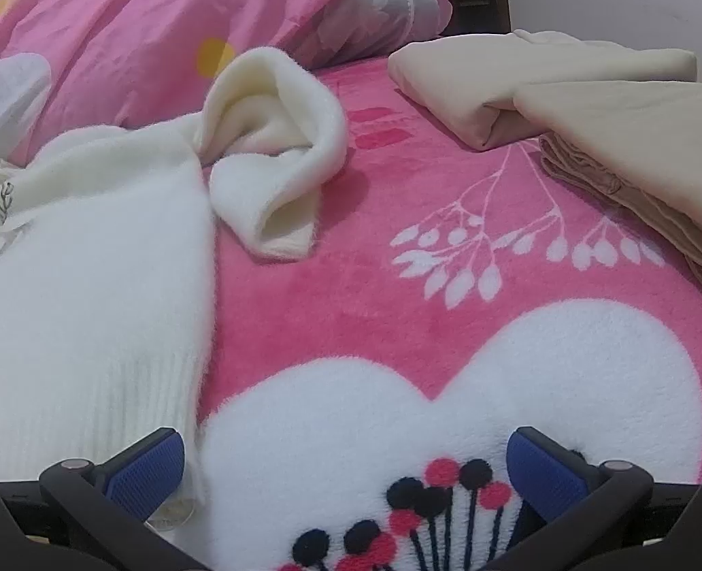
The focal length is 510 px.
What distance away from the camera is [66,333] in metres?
0.213

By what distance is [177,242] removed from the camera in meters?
0.262

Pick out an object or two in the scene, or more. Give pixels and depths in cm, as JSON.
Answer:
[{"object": "pink duvet", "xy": [130, 19], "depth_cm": 48.7}]

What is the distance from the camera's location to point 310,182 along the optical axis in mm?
273

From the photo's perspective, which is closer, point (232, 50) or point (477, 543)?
point (477, 543)

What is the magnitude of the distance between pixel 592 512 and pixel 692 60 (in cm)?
43.1

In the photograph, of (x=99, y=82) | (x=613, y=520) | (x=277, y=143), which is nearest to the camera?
(x=613, y=520)

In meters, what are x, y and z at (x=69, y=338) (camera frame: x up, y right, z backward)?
(-0.023, -0.129, -0.208)

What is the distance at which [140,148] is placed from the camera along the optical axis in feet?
1.351

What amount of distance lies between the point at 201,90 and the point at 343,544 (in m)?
0.546

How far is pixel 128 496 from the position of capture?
0.095 metres

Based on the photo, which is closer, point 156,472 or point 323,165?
point 156,472

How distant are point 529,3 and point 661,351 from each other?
177.2cm

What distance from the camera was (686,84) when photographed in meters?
0.302

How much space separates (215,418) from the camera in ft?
0.559

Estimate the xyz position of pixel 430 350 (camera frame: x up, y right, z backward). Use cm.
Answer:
(-2.3, 2.8, -18.0)

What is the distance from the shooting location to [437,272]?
8.72 inches

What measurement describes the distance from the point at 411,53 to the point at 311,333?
1.188 feet
